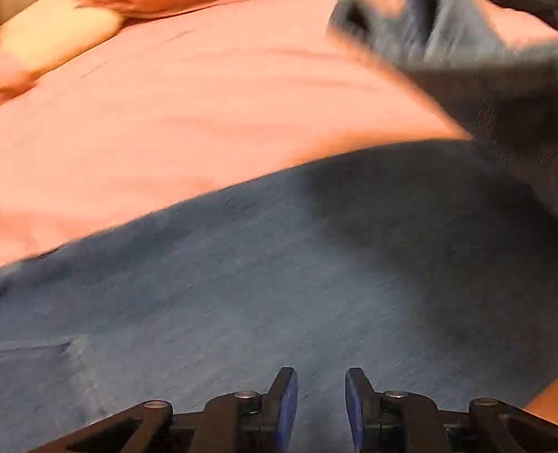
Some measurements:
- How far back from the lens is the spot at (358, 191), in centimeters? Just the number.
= 29.2
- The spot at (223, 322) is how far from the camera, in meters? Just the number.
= 0.229
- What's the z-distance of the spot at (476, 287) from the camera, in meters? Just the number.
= 0.235
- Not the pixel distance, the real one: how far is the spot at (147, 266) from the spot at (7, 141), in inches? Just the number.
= 12.3
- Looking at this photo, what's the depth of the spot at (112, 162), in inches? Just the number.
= 13.6
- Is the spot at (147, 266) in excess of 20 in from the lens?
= No
